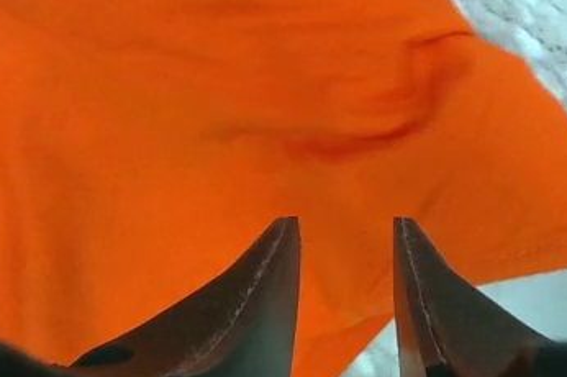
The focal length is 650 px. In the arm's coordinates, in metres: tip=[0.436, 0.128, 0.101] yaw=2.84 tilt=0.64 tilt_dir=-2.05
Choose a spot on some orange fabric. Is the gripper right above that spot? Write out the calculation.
Orange fabric: pixel (146, 30)
Where the gripper would land: (327, 163)
Offset right in the picture ≈ -0.055 m
Offset up in the picture ≈ 0.043 m
Picture right, in the arm's axes = (cos(yaw), sin(yaw)) = (cos(2.84), sin(2.84)) = (-0.955, 0.297)
Picture up, in the arm's axes = (-sin(yaw), cos(yaw)) = (-0.297, -0.955)
Move = offset right · picture right + offset up · picture up = -0.055 · (-0.955, 0.297) + 0.043 · (-0.297, -0.955) = (0.040, -0.057) m
Goal = tip + move = (0.436, 0.128) + (0.040, -0.057) = (0.476, 0.071) m
Length of the move = √(0.040² + (-0.057)²) = 0.070 m
Lined up (within 0.02 m)? 0.070 ≥ 0.02, so no
